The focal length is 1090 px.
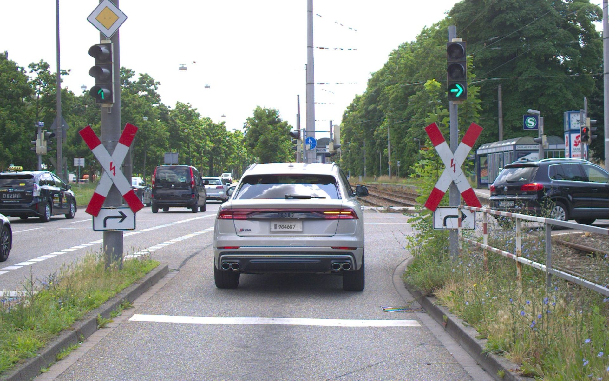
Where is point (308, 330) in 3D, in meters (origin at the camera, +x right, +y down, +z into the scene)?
(0.06, 1.44, 10.94)

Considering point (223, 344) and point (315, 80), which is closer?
point (223, 344)

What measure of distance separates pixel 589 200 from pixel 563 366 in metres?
18.7

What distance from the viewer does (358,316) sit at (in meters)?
12.2

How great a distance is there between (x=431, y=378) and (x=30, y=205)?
2481 cm

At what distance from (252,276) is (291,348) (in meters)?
4.15

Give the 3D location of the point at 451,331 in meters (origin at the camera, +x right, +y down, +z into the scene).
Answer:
(1.52, 1.47, 11.10)

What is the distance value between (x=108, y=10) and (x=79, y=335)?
259 inches

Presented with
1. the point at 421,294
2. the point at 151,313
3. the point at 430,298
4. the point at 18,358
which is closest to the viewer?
the point at 18,358

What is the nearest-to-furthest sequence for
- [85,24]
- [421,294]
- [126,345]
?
[126,345] → [421,294] → [85,24]

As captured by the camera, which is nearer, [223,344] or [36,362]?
[36,362]

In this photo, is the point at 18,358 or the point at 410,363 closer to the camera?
the point at 18,358

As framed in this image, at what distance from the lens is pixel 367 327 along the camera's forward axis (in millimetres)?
11342

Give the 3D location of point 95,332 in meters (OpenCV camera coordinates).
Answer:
(-1.94, 1.36, 10.21)

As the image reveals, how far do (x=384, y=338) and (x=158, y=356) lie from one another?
2.41 meters

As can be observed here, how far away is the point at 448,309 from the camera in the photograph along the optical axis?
1168 centimetres

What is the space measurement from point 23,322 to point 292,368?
267 centimetres

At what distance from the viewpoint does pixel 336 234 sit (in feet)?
44.0

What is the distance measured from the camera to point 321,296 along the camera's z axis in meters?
13.9

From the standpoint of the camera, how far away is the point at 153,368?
882 centimetres

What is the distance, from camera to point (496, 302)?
933 centimetres

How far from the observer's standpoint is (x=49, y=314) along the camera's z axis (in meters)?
10.3

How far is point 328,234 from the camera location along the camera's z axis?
527 inches
